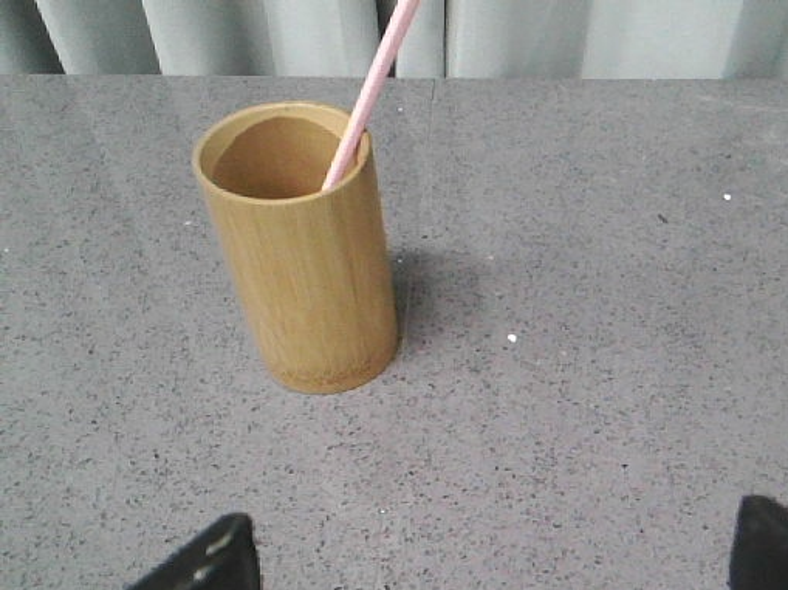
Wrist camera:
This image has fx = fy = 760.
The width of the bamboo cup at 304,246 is 73 mm.
